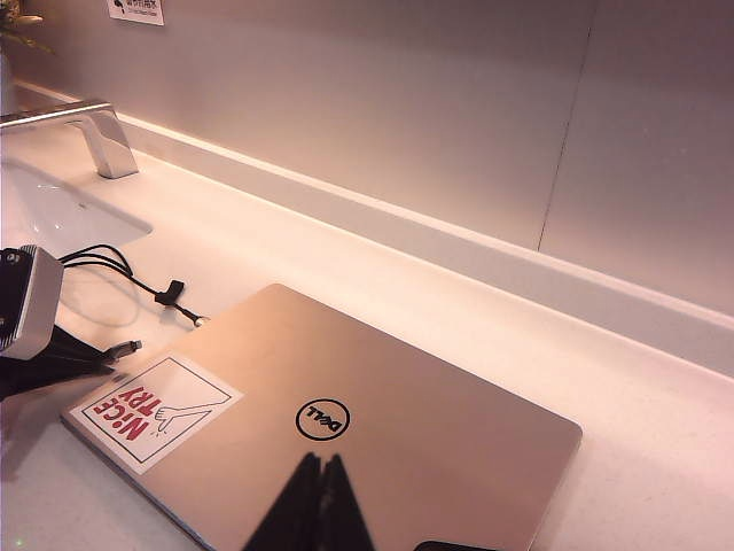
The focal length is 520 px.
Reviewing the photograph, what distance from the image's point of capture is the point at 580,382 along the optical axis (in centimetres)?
46.4

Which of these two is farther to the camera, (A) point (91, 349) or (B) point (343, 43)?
(B) point (343, 43)

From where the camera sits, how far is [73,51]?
3.079 ft

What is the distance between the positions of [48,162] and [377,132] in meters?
0.586

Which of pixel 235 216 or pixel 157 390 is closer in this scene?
pixel 157 390

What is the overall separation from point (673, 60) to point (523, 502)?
13.90 inches

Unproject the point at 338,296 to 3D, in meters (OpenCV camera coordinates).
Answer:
(-0.037, 0.025, 0.562)

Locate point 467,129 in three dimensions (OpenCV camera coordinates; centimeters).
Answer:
(9.8, -15.0, 54.4)

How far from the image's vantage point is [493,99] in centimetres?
51.3

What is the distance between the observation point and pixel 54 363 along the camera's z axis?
1.308 ft

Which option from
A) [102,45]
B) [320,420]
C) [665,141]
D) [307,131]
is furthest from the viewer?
[102,45]

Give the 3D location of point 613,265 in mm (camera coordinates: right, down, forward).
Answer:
(235, -8, 513)

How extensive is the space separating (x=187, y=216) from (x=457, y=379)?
0.459 m

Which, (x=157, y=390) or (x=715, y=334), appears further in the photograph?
(x=715, y=334)

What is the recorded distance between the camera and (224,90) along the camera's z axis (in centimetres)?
74.3

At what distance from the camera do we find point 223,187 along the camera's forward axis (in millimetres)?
795

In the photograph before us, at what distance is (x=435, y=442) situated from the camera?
376 mm

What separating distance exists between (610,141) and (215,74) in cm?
54.0

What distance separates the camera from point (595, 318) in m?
0.530

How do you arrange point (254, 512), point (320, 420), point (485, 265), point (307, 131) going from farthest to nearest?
1. point (307, 131)
2. point (485, 265)
3. point (320, 420)
4. point (254, 512)

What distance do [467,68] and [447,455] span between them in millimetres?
364

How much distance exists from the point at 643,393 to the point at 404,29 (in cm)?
41.7

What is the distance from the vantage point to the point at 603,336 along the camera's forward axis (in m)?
0.520
